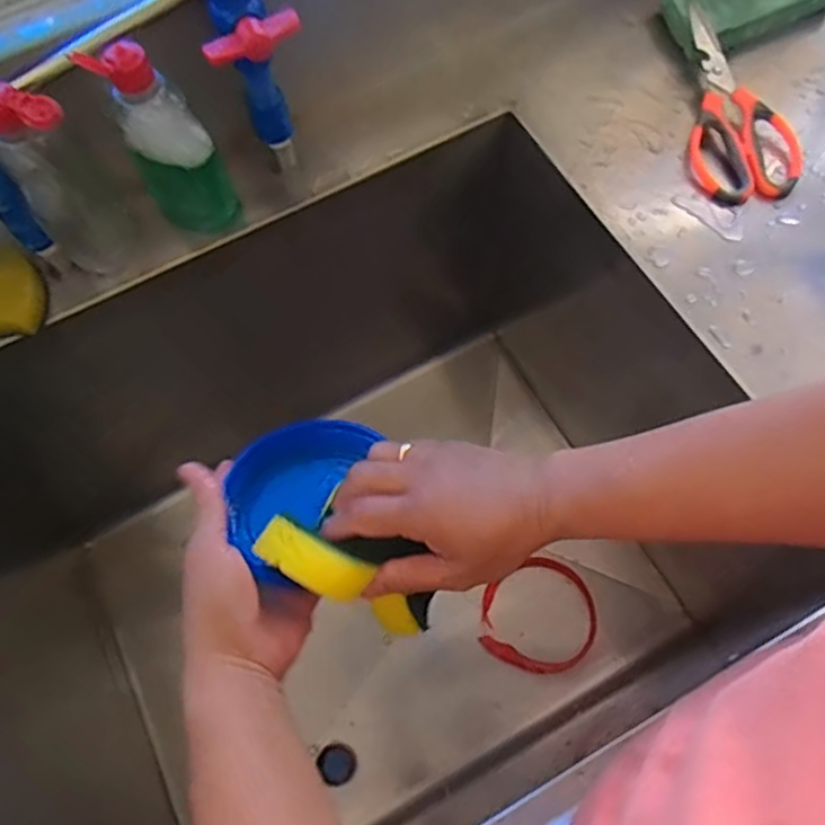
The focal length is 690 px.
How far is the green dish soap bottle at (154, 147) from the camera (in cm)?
51.3
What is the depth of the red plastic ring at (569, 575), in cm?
79.7
